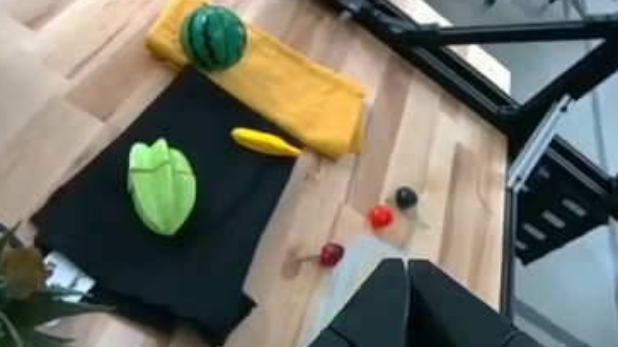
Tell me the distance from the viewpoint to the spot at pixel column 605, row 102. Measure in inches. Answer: The spot at pixel column 605, row 102 sits about 125.6 in away.
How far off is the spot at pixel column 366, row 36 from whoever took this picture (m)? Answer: About 0.764 m.
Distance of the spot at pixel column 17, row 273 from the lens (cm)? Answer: I'd say 28.6 cm.
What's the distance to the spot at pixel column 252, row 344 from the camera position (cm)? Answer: Around 44.1 cm.
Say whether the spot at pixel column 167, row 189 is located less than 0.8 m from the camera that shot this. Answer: yes
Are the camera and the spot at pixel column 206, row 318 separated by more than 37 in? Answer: no
